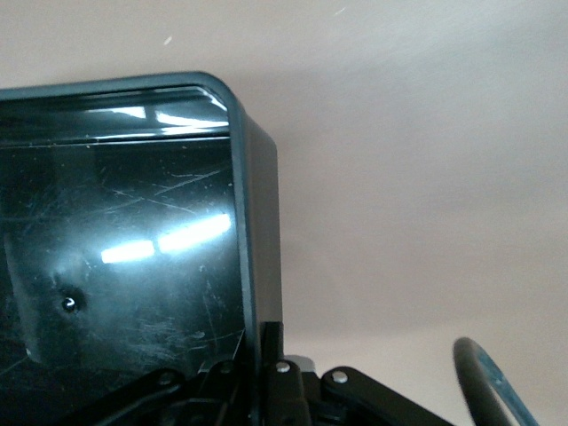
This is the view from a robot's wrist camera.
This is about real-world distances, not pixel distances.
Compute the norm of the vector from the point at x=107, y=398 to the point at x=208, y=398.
1.3 in
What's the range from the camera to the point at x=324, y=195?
12.0 in
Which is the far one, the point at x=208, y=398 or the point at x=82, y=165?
the point at x=82, y=165
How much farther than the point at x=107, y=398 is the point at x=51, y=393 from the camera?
5.3 in
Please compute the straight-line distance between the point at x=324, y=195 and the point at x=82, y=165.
7.3 in
